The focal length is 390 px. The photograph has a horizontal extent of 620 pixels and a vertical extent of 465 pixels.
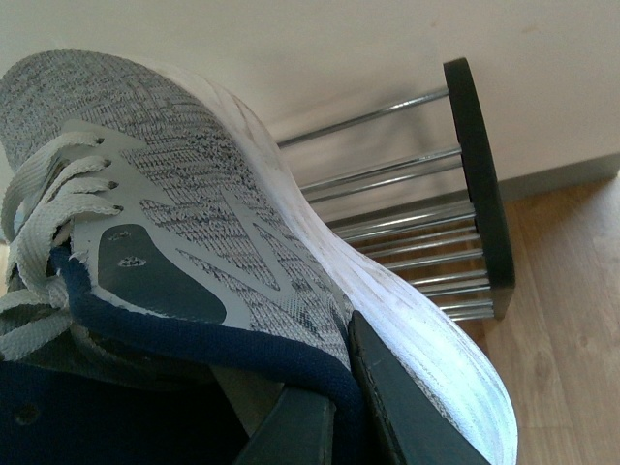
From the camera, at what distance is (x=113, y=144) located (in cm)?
12.0

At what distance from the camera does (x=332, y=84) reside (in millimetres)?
362

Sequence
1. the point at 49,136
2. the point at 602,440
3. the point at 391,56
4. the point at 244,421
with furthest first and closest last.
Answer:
1. the point at 602,440
2. the point at 391,56
3. the point at 49,136
4. the point at 244,421

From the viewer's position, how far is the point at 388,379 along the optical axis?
0.07 m

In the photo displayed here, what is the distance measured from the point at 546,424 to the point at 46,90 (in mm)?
817

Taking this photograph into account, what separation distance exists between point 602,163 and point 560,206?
122 mm

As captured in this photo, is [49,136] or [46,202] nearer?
[46,202]

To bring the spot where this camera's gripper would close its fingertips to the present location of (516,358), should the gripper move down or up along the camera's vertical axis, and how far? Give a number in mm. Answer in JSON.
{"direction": "down", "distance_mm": 201}

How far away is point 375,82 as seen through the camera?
0.37 meters

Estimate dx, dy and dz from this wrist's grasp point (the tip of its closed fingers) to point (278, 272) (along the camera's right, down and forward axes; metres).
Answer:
(-0.015, -0.015, -0.014)

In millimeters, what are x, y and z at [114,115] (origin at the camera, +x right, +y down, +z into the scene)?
(-67, -41, 131)

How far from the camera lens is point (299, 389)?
0.220 feet

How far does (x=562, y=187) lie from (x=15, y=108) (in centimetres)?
80.0

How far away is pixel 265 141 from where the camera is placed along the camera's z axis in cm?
15.7

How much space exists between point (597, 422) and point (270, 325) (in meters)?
0.79

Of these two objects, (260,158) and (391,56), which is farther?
(391,56)

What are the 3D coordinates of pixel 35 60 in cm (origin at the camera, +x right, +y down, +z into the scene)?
(-10.8, -6.9, 15.0)

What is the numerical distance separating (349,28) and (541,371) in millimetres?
670

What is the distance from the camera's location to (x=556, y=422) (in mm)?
654

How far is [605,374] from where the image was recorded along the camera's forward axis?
64.2 cm

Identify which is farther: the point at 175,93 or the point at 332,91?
the point at 332,91

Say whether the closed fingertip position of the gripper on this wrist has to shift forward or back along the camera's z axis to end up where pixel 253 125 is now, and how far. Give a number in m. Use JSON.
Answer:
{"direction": "forward", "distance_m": 0.058}

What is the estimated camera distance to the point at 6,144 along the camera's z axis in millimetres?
143

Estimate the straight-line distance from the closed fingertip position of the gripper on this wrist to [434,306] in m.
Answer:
0.05

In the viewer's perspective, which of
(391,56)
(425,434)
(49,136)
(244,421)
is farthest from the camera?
(391,56)

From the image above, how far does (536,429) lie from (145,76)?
2.610 ft

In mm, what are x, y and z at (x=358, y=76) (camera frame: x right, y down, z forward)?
(45, -150, 357)
